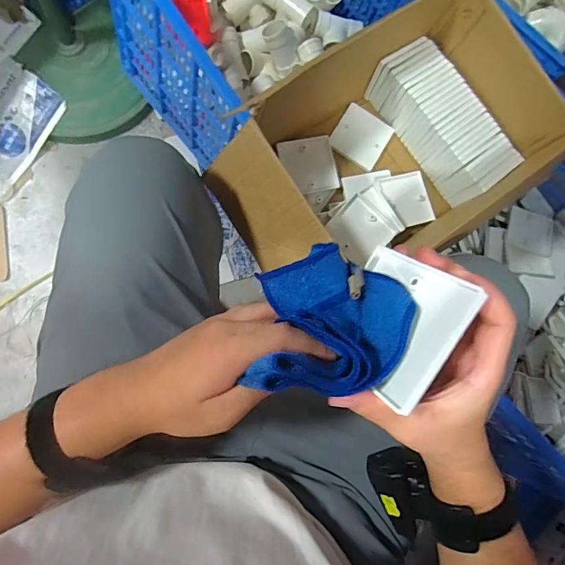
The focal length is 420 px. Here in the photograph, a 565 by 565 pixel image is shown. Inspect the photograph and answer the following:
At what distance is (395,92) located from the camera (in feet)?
2.11

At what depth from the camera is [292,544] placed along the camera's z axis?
1.074ft

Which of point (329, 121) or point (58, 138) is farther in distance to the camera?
point (58, 138)

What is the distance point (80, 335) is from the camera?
15.13 inches

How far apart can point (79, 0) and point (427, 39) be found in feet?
2.75

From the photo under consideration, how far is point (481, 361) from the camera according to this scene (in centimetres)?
26.5

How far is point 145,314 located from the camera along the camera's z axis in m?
0.39

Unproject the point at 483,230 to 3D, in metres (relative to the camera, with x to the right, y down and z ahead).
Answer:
(0.384, -0.100, 0.843)

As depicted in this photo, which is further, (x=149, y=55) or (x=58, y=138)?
(x=58, y=138)

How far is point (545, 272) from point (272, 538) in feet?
2.48

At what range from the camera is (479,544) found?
0.30 meters

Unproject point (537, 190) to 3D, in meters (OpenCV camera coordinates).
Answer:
(0.530, -0.191, 0.924)

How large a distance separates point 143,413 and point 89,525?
9.7 centimetres

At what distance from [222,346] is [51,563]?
0.551ft

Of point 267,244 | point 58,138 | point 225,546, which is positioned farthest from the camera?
point 58,138

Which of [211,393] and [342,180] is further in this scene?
[342,180]

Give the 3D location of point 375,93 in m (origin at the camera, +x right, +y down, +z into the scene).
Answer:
(0.143, -0.294, 0.680)

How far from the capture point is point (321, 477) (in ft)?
1.30

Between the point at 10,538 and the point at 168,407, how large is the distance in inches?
5.18

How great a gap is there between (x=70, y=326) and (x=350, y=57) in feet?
1.59

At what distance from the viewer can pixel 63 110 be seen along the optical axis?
994mm

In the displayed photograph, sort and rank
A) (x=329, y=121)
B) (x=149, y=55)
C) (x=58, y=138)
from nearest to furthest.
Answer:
(x=329, y=121), (x=149, y=55), (x=58, y=138)

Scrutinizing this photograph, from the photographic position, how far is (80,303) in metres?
0.39
